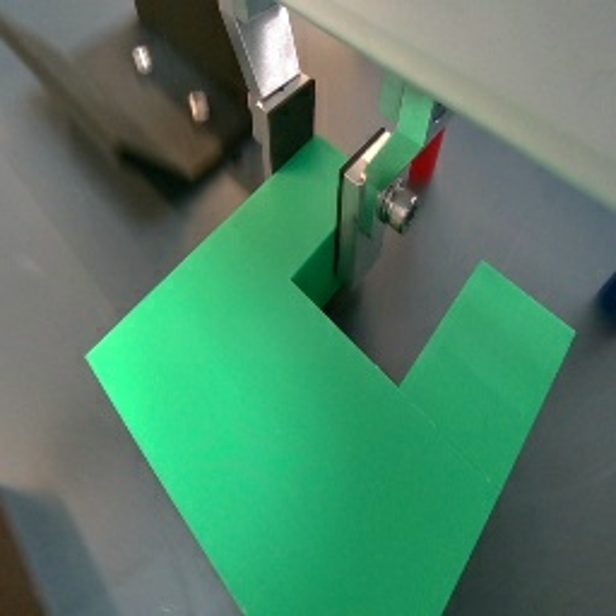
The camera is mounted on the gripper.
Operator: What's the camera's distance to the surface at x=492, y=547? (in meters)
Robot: I'd say 0.120m.
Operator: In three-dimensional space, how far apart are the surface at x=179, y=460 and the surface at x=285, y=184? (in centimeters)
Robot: Around 8.5cm.
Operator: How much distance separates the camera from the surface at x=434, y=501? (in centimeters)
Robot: It's roughly 9.7cm from the lens.
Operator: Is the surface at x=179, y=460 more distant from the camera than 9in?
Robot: No.
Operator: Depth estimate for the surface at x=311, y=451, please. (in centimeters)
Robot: Roughly 10.4cm from the viewpoint.
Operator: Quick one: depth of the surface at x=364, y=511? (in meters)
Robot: 0.097m or so.
